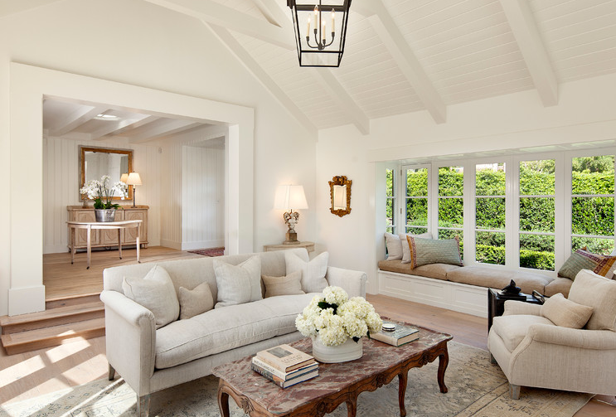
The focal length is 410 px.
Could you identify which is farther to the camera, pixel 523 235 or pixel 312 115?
pixel 312 115

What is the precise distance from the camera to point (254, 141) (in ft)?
18.9

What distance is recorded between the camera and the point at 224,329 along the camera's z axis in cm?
292

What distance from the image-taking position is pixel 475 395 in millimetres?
2822

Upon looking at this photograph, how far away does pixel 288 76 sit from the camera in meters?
5.59

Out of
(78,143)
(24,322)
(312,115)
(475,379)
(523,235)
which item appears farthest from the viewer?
(78,143)

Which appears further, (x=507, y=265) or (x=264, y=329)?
(x=507, y=265)

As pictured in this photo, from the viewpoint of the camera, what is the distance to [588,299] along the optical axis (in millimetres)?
2838

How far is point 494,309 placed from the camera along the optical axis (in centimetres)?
363

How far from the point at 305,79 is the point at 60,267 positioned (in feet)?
15.5

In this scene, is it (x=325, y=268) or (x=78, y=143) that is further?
(x=78, y=143)

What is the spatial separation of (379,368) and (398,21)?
3.28 m

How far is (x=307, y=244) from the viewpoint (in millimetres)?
6084

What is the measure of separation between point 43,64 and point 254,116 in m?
2.52

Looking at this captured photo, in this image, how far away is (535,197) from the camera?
15.8ft

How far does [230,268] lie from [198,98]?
256cm

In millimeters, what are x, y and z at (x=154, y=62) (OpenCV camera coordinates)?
(-1794, -1714, 4806)

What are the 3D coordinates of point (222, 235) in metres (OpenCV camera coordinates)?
(-1.93, 0.60, 9.30)

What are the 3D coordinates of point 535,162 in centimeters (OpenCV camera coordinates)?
(273, -56, 482)

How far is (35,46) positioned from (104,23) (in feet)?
2.45

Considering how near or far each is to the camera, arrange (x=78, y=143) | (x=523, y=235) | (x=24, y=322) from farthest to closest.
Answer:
(x=78, y=143), (x=523, y=235), (x=24, y=322)

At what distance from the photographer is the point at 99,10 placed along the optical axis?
14.4 feet

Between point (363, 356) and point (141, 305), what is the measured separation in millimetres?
1534
